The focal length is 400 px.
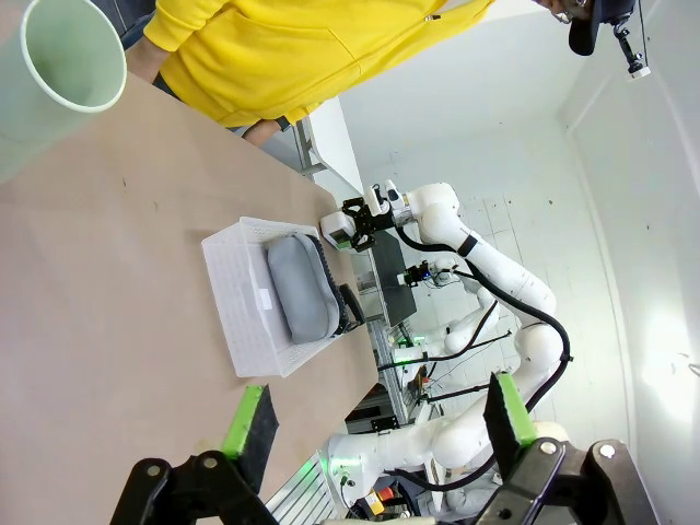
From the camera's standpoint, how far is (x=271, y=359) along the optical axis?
0.494m

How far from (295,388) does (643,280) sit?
3.013 meters

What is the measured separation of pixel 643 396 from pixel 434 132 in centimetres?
298.4

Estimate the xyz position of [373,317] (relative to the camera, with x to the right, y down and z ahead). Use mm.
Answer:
(126, 263, 2112)

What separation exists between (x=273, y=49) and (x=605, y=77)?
2.865 m

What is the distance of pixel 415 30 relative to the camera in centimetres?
60.8

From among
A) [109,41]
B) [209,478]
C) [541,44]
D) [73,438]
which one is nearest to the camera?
[209,478]

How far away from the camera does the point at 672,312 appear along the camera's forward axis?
2.168 meters

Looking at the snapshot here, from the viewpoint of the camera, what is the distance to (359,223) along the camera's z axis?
105.3cm

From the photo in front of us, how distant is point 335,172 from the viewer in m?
1.418

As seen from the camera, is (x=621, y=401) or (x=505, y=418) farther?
(x=621, y=401)

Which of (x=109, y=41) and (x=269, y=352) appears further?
(x=269, y=352)

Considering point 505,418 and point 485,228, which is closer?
point 505,418

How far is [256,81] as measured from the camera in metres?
0.632

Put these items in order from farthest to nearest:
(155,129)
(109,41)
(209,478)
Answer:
(155,129), (109,41), (209,478)

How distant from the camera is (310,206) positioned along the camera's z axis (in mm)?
988

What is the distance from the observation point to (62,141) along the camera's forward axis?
0.310 meters

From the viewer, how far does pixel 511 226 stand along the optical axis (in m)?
3.348

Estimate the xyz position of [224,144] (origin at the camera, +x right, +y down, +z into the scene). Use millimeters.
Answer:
(-217, -214, 641)

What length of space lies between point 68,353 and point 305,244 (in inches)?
17.69

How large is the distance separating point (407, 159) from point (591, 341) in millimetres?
2404

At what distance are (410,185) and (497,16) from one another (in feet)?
6.232

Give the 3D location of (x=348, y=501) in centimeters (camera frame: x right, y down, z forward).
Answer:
(-0.4, 63.8, 95.9)
